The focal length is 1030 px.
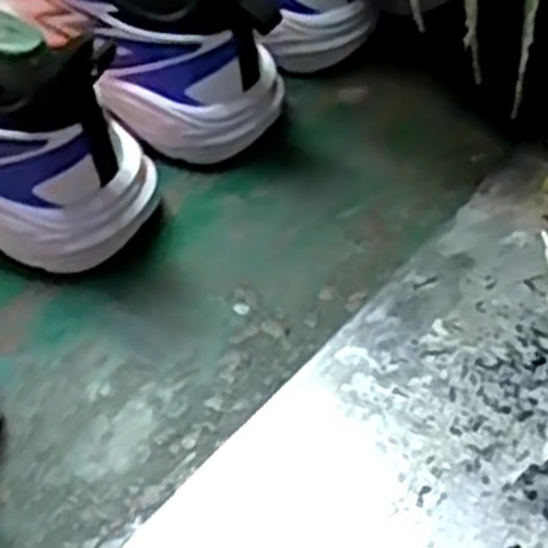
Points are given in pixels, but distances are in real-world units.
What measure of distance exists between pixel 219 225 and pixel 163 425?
124 mm

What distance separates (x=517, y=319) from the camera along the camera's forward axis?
457 millimetres

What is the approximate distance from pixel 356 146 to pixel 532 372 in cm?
18.7

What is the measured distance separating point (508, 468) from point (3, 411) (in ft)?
0.77

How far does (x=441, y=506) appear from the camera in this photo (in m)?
0.40

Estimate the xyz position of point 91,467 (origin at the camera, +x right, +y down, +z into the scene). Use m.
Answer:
(-0.081, 0.086, 0.460)

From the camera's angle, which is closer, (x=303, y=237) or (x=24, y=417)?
(x=24, y=417)

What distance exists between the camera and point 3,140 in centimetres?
49.1

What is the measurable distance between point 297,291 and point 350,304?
27 mm

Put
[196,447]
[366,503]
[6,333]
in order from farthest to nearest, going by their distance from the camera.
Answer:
[6,333] → [196,447] → [366,503]

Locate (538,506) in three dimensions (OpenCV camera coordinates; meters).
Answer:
(0.103, 0.091, 0.394)

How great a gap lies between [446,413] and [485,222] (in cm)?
11.0

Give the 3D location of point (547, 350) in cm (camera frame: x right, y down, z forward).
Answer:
(12.0, 3.3, 44.4)

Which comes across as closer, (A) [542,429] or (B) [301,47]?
(A) [542,429]

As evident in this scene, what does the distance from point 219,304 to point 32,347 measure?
0.306 ft

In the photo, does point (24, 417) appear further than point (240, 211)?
No

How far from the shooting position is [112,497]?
448 millimetres

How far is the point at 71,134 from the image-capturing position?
0.49 meters

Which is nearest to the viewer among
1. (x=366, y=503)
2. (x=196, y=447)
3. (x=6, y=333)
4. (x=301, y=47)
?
(x=366, y=503)

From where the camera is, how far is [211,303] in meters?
0.51

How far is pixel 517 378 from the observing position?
0.44m

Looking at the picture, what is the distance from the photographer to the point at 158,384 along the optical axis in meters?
0.49

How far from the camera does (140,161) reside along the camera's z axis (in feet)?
1.75
